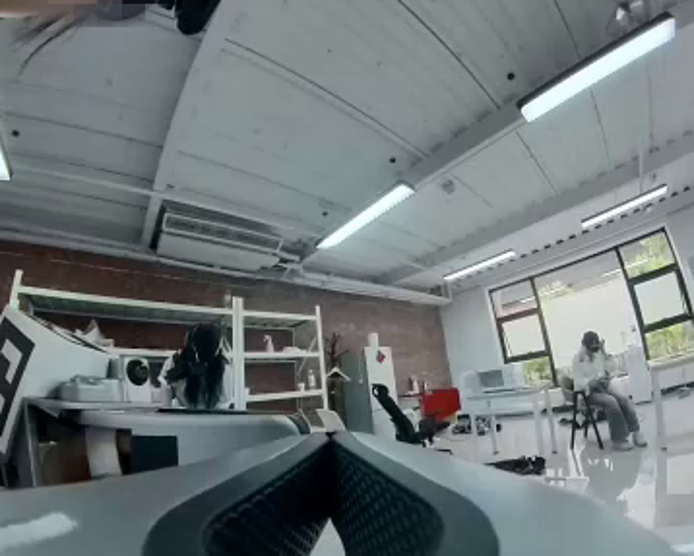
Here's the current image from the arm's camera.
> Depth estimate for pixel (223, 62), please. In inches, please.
Maybe 57.3in.
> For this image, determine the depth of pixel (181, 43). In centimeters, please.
Looks like 127.1cm.
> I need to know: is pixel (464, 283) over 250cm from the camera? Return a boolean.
True
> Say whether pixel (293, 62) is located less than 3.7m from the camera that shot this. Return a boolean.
True
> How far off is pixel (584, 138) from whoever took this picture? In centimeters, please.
Its depth is about 226.9cm.
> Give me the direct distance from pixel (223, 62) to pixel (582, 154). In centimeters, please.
I'd say 332.6cm.
